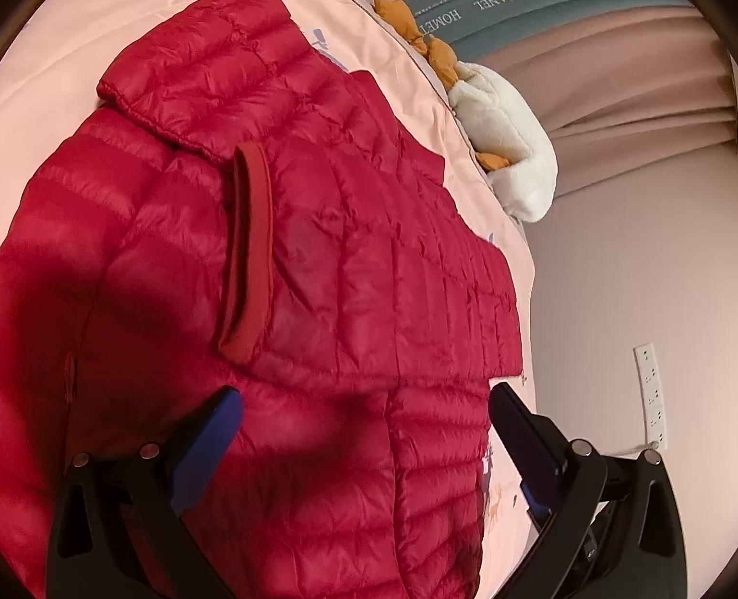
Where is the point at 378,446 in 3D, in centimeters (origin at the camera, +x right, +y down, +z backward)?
(0.5, 7.8, -14.2)

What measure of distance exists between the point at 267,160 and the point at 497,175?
67.2 cm

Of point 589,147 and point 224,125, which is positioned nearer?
point 224,125

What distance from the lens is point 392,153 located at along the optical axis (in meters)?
0.230

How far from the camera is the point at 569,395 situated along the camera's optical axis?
0.832m

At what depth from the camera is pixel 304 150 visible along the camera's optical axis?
130 millimetres

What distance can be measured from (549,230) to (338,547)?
1588mm

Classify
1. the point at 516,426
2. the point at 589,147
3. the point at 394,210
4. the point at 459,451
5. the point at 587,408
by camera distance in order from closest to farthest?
the point at 516,426, the point at 394,210, the point at 459,451, the point at 587,408, the point at 589,147

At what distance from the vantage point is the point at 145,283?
0.257ft

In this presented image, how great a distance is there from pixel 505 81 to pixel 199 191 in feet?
2.611

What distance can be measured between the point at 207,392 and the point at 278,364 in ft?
0.094

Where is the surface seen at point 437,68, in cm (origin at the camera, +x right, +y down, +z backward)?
(17.3, -58.1, -55.1)

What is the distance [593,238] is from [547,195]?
0.688 m

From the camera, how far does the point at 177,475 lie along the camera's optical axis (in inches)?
2.09

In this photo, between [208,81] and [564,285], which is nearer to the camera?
[208,81]

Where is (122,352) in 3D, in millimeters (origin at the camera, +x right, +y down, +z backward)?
(-79, 17, -67)

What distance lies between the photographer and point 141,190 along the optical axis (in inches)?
3.25

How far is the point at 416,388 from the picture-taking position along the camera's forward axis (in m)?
0.192

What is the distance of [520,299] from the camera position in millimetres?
695

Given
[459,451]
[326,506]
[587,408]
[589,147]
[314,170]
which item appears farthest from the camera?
[589,147]

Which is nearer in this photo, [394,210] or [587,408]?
[394,210]

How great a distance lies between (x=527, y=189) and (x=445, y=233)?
0.576m

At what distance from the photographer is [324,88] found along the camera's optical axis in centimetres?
17.6
